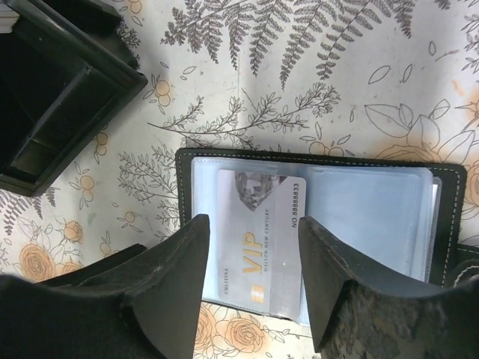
Input: In the camera's image, would moving the wallet near (x=370, y=202) straight to the right head it toward the white credit card near (x=260, y=198)? Return JSON.
Output: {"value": "no"}
Input: To keep a tool well away from the wallet near (x=370, y=202), on which side of the white credit card near (x=260, y=198) should it wait, left or right in the image? Return JSON.
Output: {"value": "left"}
